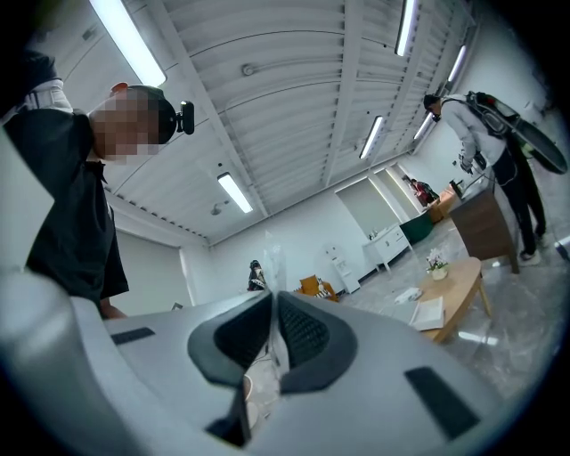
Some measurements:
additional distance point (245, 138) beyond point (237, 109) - 0.44 m
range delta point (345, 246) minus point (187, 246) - 0.49 m
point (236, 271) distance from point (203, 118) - 3.46 m
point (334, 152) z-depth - 2.67 m
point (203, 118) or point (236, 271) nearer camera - point (203, 118)
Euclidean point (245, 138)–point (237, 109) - 0.47 m
